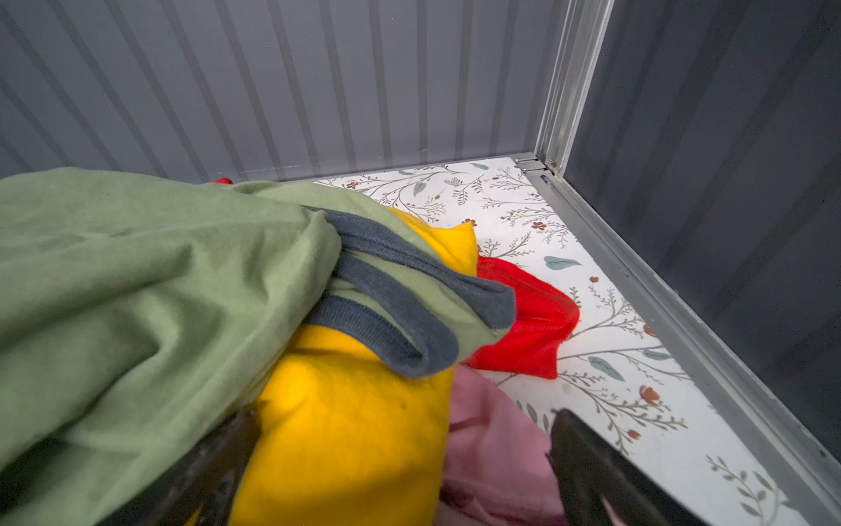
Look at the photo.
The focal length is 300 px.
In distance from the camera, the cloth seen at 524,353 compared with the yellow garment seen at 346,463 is farther.
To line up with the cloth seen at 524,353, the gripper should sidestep right.
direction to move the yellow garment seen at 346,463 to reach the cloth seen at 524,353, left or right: right
